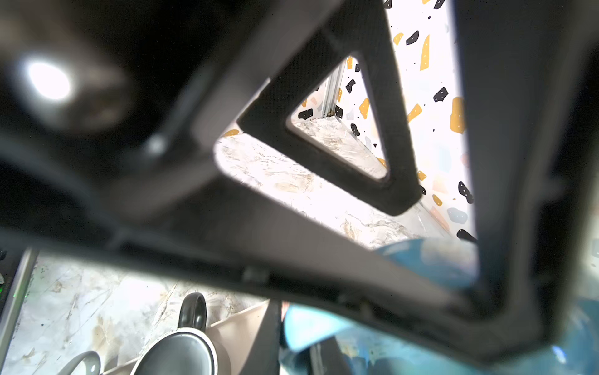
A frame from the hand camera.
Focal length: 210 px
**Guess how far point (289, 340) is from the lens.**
I'd estimate 7 cm.

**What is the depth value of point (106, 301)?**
Depth: 31 cm.

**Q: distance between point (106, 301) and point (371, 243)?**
That's roughly 45 cm.

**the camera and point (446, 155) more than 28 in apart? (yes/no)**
no

